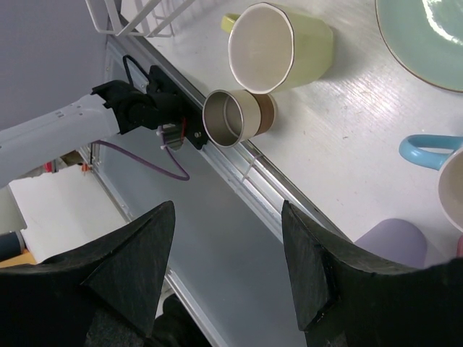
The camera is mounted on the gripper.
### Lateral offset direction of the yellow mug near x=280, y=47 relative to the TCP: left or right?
Pretty sure it's right.

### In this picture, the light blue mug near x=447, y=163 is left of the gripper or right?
Easy: right.

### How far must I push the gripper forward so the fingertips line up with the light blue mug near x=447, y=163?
Around 5.7 cm to go.

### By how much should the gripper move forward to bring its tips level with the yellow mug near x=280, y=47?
About 24.8 cm.

